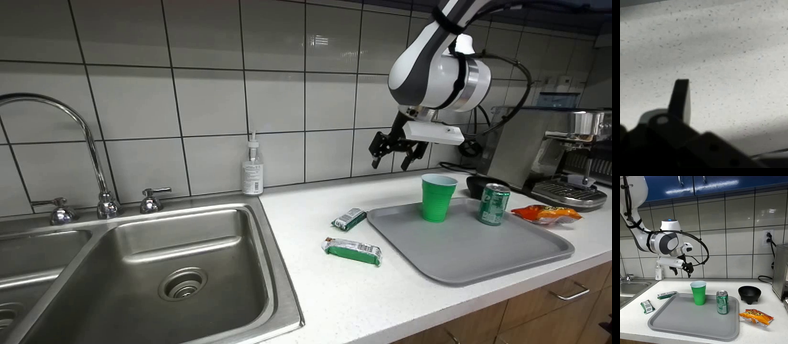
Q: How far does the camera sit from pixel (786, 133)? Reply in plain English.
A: About 17.5 inches from the camera.
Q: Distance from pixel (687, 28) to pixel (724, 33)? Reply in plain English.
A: I'd say 1.5 inches.
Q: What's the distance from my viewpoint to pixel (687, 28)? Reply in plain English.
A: Roughly 11.6 inches from the viewpoint.
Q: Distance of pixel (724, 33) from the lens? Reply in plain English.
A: 12.0 inches from the camera.
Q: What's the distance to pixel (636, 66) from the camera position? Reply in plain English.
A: 12.7 inches or so.
